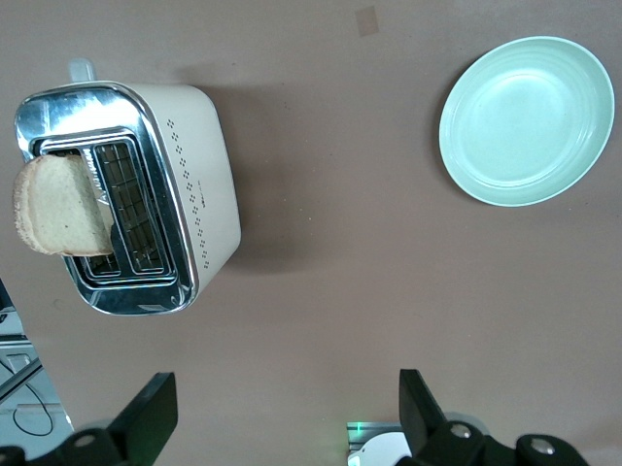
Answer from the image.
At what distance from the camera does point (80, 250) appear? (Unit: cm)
39 centimeters or so.
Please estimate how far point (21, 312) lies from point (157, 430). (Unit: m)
My estimate is 0.75 meters.
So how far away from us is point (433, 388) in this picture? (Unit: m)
About 0.64 meters.
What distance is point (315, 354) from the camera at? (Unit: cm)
Approximately 65 centimeters.
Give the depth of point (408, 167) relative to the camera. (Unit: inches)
20 inches.
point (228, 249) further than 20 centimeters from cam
Yep
